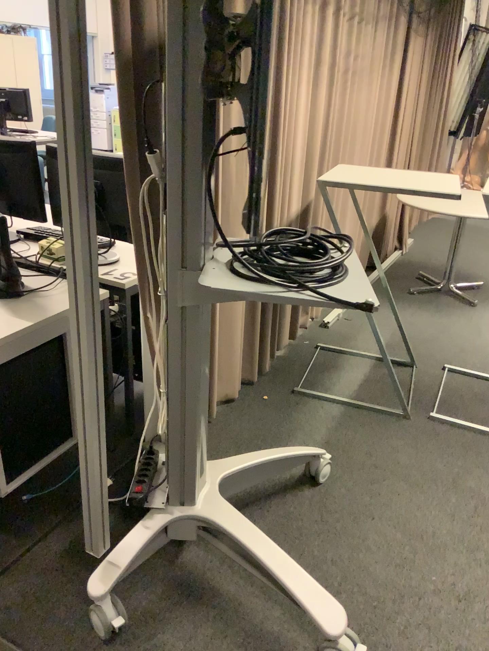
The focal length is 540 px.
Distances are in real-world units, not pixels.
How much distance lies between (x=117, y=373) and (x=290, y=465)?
87cm

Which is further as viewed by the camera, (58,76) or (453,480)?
(453,480)

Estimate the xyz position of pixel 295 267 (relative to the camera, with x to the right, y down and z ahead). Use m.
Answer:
(0.14, -0.13, 1.41)

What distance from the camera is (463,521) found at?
6.66 ft

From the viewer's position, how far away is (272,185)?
2.62 meters

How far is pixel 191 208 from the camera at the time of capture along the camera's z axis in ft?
4.38

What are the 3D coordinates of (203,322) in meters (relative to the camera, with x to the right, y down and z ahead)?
(-0.11, 0.01, 1.48)

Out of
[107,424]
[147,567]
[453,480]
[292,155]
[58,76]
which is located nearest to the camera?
[58,76]

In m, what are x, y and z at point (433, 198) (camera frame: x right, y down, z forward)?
(0.82, -0.52, 2.35)

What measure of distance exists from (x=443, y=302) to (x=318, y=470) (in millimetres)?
2470

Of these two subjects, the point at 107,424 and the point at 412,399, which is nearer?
the point at 107,424

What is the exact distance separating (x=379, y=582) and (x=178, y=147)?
1484 millimetres

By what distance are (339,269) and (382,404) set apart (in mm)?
1555

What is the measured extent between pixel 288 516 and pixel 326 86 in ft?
7.25

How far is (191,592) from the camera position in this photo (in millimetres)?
1696

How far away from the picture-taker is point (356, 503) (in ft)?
6.86

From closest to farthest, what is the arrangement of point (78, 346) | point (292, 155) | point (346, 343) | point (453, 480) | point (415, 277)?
point (78, 346)
point (453, 480)
point (292, 155)
point (346, 343)
point (415, 277)

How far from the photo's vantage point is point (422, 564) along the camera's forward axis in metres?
1.84

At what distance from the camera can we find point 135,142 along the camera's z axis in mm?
1574

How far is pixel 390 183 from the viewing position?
244 centimetres

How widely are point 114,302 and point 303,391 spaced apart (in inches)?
48.2

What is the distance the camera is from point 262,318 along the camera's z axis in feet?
9.46

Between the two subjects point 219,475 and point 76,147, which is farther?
point 219,475
